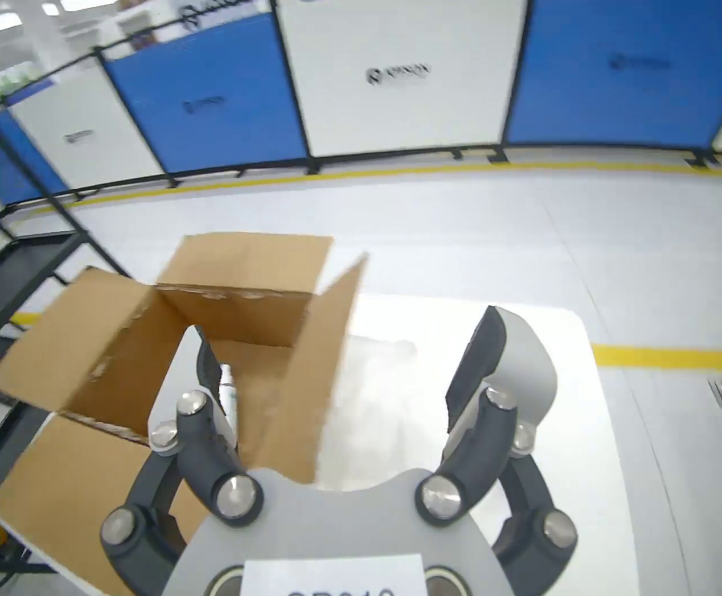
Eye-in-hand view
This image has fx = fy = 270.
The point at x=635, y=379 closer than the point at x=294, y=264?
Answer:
no
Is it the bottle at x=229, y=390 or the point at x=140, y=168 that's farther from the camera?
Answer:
the point at x=140, y=168
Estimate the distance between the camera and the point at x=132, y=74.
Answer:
roughly 1.79 metres
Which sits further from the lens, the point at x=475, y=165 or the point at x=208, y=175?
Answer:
the point at x=208, y=175
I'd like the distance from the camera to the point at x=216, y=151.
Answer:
roughly 2.24 metres
